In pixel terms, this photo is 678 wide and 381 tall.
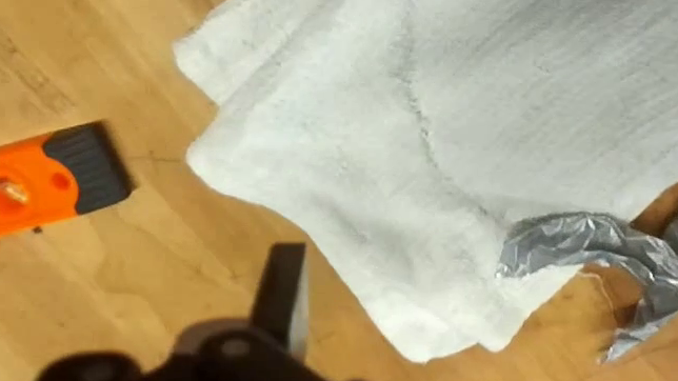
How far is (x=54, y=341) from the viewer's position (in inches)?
17.72

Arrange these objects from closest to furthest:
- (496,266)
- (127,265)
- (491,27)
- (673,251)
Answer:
(491,27)
(673,251)
(496,266)
(127,265)

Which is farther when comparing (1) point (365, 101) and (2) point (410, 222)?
(2) point (410, 222)

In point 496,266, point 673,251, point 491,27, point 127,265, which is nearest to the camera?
point 491,27

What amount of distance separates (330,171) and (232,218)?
67 millimetres

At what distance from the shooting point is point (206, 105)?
35.8cm

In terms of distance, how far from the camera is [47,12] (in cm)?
35.0

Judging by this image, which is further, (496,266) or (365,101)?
(496,266)

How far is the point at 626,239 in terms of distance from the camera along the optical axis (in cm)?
33.2

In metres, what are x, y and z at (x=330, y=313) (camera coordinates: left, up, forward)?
(0.004, -0.064, 0.404)

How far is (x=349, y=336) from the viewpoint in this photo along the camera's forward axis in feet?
1.340

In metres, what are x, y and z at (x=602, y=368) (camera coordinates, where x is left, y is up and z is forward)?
(-0.134, -0.090, 0.389)

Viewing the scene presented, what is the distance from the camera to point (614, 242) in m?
0.337

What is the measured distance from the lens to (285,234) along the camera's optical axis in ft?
1.256

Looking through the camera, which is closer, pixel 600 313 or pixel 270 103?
pixel 270 103

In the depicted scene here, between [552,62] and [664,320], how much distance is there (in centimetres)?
13.6

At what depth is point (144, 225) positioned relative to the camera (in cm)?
39.8

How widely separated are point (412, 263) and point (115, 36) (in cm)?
17.1

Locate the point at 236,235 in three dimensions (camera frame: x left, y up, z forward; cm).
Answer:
(5.1, -2.2, 39.0)

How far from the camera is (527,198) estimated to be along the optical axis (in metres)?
0.338

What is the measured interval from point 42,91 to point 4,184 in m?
0.055

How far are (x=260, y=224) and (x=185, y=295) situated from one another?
0.066 m

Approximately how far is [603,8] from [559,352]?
0.593ft
